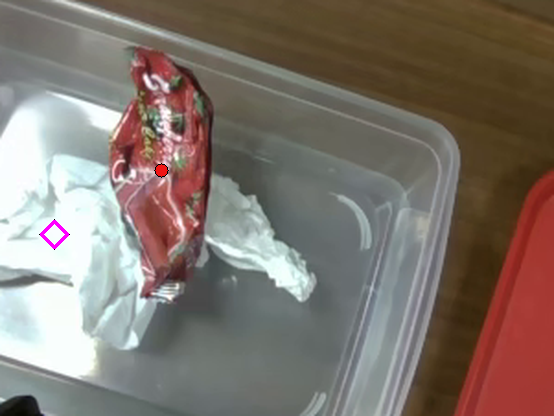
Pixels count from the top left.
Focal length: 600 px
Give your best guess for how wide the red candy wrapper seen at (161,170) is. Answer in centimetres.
5 centimeters

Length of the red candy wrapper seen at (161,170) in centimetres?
12 centimeters

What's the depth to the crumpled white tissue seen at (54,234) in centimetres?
33 centimeters

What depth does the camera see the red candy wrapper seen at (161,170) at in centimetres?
31 centimeters

